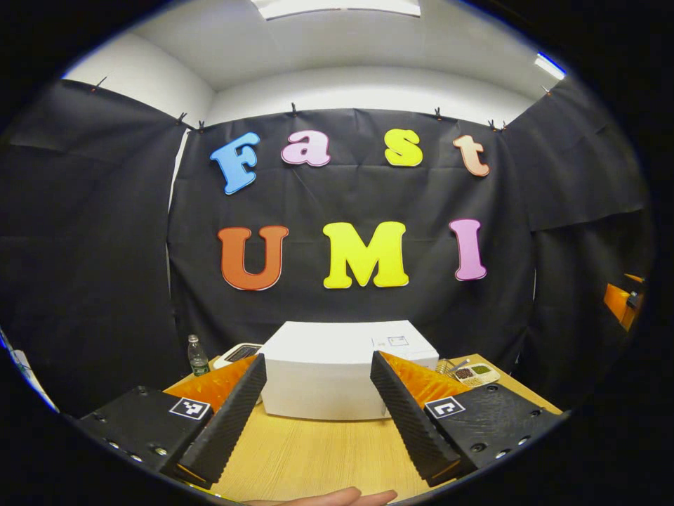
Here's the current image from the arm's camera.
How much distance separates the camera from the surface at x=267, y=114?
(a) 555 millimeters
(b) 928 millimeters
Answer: b
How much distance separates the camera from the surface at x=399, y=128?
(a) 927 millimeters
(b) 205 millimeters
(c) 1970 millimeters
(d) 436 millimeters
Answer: a
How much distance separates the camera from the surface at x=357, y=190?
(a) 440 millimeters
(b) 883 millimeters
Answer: b
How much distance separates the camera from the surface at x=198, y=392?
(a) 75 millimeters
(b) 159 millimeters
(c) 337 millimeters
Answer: a
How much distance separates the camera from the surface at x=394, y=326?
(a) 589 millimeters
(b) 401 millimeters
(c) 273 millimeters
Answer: a
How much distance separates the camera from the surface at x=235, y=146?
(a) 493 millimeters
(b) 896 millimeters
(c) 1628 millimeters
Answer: b
